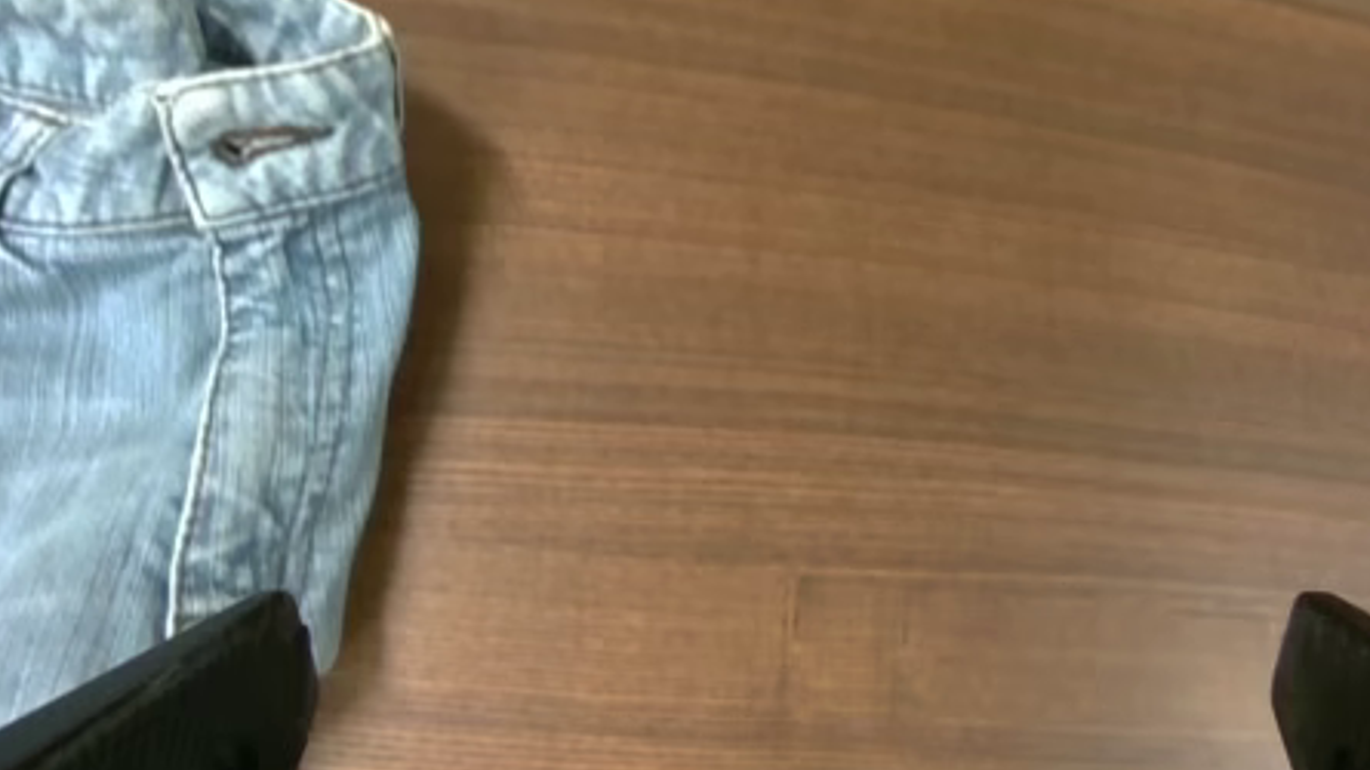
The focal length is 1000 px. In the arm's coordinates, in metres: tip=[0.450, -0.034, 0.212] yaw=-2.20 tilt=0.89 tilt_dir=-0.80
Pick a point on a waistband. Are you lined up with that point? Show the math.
Waistband: pixel (93, 72)
Going straight down, the gripper lands at: (635, 702)
Offset right in the picture ~ -0.167 m
Offset up in the picture ~ 0.158 m
Picture right, in the arm's axes = (cos(yaw), sin(yaw)) = (cos(-2.20), sin(-2.20)) = (-0.589, -0.808)
Picture up, in the arm's axes = (-sin(yaw), cos(yaw)) = (0.808, -0.589)
Move = offset right * picture right + offset up * picture up = -0.167 * (-0.589, -0.808) + 0.158 * (0.808, -0.589) = (0.226, 0.042) m
Goal = tip + move = (0.450, -0.034) + (0.226, 0.042) = (0.676, 0.008) m
Length of the move = sqrt(0.226**2 + 0.042**2) = 0.230 m
Lined up (within 0.02 m)? 0.230 >= 0.02, so no
